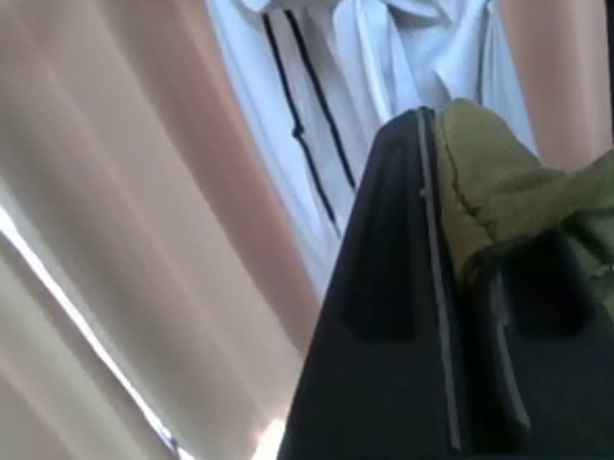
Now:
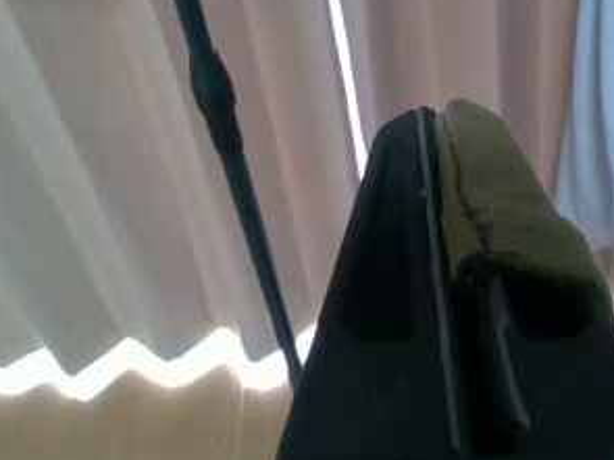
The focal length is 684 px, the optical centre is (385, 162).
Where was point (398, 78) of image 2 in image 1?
[66, 208]
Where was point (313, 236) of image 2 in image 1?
[53, 416]
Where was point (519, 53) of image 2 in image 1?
[195, 137]
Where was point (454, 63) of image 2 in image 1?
[126, 171]
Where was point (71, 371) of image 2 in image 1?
out of view
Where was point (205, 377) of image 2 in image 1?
out of view
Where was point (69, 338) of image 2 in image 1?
out of view
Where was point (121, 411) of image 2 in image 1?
out of view
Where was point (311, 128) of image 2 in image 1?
out of view
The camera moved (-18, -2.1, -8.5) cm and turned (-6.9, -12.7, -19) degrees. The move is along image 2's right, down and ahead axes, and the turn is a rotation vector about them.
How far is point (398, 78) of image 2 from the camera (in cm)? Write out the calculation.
Same point in image 1: (66, 208)
Lens distortion: small
Corrected for the turn = (66, 208) rotated by (6.9, 12.7, 19) degrees = (247, 51)
Disparity in x = 247 - 398 = -151 px
Pixels from centre = 247 - 385 = -138 px
Depth = (focal length · move right - pixels from centre · move ahead) / disparity = (684 · (-18) - (-138) · (-8.5)) / (-151) = (-12312 - 1173) / (-151) = -13485 / (-151) = 89.3 cm
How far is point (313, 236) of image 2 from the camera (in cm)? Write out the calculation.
Same point in image 1: (53, 416)
Lens distortion: small
Corrected for the turn = (53, 416) rotated by (6.9, 12.7, 19) degrees = (185, 226)
Disparity in x = 185 - 313 = -128 px
Pixels from centre = 185 - 385 = -200 px
Depth = (focal length · move right - pixels from centre · move ahead) / disparity = (684 · (-18) - (-200) · (-8.5)) / (-128) = (-12312 - 1700) / (-128) = -14012 / (-128) = 109.5 cm
